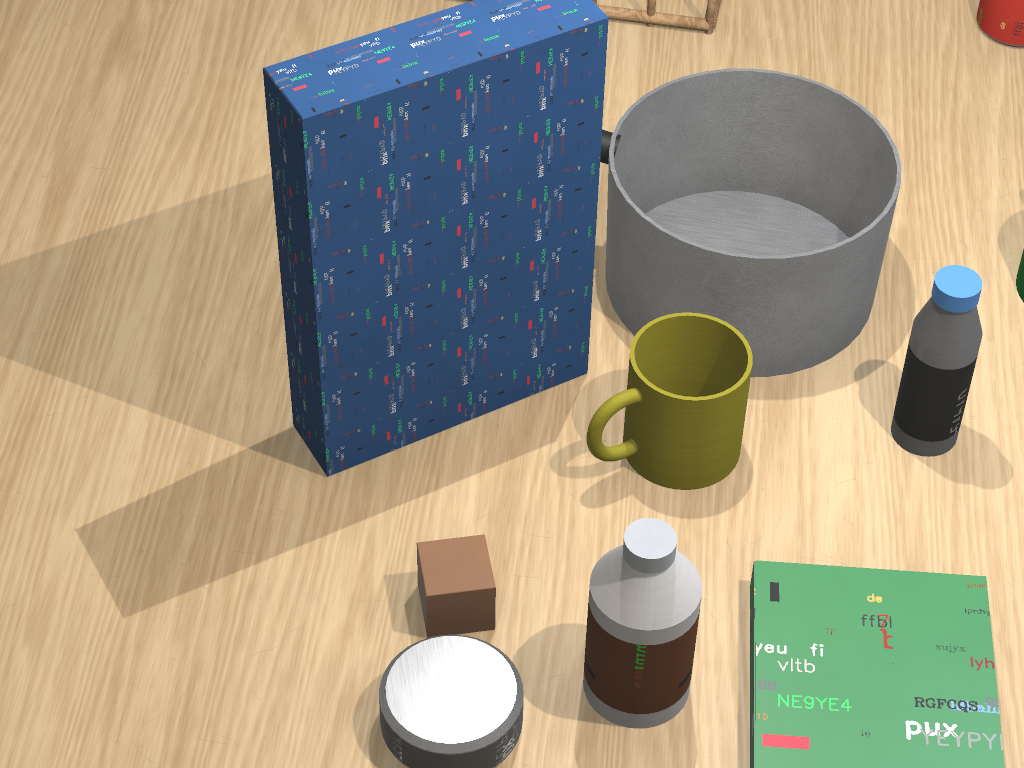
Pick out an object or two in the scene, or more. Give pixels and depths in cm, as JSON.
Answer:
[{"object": "bottle", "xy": [939, 364], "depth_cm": 137.6}, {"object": "can", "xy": [451, 704], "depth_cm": 125.2}]

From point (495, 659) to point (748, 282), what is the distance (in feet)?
1.045

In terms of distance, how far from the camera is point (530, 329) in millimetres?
1423

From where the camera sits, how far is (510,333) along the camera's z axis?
1.415 m

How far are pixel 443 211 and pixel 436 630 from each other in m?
0.257

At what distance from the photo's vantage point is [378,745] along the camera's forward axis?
127.3 cm

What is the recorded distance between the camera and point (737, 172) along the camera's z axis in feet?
5.260

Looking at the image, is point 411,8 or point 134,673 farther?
point 411,8

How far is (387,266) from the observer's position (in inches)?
51.67

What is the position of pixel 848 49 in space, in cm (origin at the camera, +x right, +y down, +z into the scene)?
(27.3, -27.2, 174.4)

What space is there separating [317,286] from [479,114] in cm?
14.3

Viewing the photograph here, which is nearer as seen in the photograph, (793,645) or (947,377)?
(793,645)

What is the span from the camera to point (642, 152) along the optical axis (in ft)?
5.082

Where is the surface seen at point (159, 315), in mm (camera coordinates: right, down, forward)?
(-249, -48, 1520)

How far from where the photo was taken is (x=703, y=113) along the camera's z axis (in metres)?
1.560

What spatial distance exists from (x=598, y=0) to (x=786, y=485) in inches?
21.37

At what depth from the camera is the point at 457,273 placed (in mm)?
1349

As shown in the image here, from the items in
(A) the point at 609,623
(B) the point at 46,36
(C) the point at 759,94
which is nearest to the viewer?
(A) the point at 609,623
